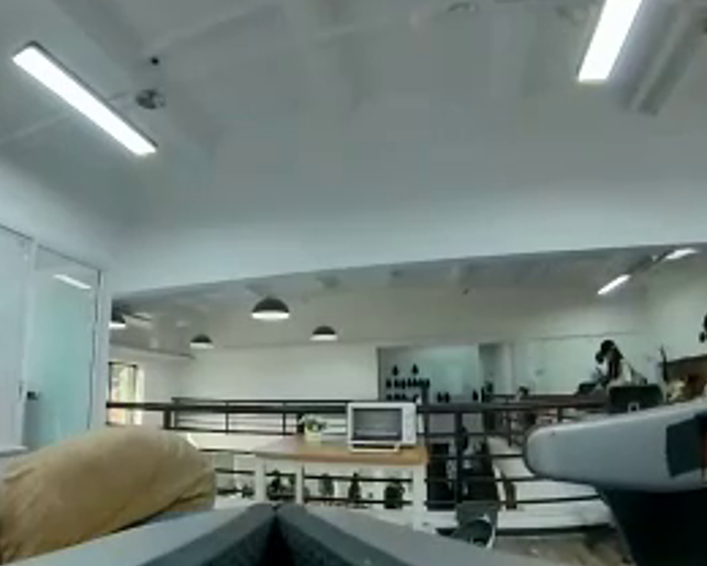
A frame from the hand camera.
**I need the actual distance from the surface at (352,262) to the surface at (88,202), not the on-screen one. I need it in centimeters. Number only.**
264.5

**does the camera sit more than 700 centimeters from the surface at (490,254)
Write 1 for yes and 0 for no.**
0

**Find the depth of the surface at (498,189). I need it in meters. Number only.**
3.463

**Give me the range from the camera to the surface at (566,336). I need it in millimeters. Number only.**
5196

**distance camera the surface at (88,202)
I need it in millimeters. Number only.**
3469

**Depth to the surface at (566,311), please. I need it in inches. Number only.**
207.5

